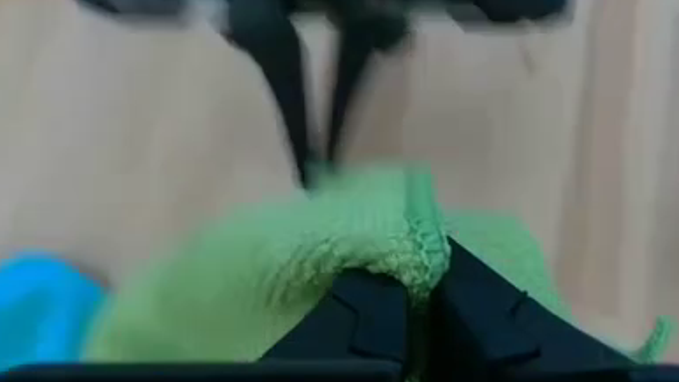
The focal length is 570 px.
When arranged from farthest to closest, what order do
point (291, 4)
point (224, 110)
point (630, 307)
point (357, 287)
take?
point (224, 110) > point (630, 307) > point (291, 4) > point (357, 287)

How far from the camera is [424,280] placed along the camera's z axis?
3.21 inches

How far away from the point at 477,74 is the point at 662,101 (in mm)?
101

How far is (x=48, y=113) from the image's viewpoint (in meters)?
0.35

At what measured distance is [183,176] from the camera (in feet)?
1.08

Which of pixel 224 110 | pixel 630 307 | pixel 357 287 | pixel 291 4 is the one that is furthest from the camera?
pixel 224 110

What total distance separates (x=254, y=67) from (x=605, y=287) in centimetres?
22.8

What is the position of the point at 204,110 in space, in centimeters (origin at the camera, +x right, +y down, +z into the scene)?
(-7.9, -4.8, 33.6)

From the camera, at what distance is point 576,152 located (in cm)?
30.4

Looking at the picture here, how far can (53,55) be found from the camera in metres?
0.36

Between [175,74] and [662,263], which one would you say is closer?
[662,263]

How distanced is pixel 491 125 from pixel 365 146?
0.234 ft

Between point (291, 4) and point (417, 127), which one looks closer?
point (291, 4)

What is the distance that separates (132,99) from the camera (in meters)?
0.34

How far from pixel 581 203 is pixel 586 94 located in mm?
62

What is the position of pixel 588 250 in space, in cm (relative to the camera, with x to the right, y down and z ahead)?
(12.9, 3.1, 29.3)

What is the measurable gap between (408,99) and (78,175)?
0.20 meters

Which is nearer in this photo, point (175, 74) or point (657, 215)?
point (657, 215)

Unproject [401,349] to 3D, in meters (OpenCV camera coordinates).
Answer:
(0.007, 0.017, 0.063)

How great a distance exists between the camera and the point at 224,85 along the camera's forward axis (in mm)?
338

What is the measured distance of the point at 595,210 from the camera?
29.7cm

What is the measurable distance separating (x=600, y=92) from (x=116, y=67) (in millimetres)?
285

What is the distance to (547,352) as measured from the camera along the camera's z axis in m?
0.06
